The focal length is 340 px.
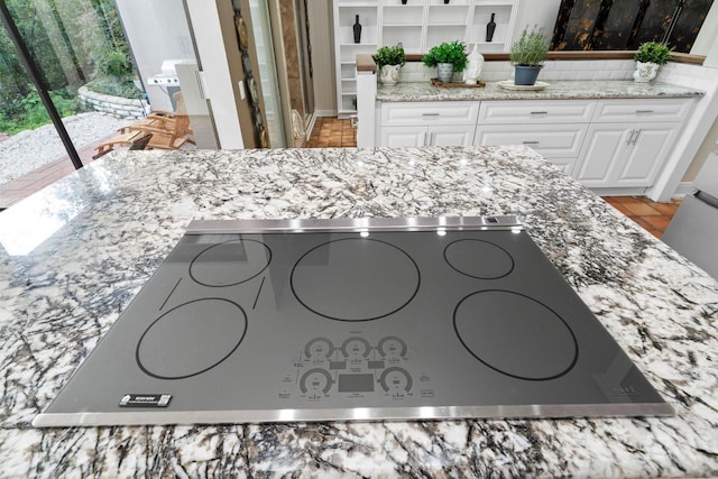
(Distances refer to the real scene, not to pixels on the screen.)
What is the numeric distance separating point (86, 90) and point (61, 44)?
0.34 metres

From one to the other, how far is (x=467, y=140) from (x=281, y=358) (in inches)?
101

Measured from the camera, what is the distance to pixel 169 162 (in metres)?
1.20

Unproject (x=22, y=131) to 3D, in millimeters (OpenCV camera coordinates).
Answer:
(-1890, -606, 1895)

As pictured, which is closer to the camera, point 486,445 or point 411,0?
point 486,445

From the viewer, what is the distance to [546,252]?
71 cm

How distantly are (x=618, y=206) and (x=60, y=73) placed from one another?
159 inches

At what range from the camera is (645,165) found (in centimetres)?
279

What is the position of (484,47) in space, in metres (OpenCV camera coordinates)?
(1.84, -2.83, 4.96)

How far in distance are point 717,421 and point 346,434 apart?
460 mm

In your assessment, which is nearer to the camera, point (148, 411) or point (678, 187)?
point (148, 411)

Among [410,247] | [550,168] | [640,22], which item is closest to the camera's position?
[410,247]

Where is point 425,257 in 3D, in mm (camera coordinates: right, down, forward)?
(137, 37, 693)

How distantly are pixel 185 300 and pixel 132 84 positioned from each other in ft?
10.1

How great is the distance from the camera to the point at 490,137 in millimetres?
2660

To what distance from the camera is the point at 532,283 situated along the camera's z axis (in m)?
0.62

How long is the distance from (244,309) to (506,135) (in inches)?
104

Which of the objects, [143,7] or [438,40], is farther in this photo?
[438,40]

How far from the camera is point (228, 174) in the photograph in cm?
110

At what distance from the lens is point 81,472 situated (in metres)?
0.38

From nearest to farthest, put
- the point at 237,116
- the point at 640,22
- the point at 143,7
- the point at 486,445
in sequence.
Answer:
1. the point at 486,445
2. the point at 237,116
3. the point at 143,7
4. the point at 640,22

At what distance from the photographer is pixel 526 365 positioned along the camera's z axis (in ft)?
1.55

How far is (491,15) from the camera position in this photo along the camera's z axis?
473 cm
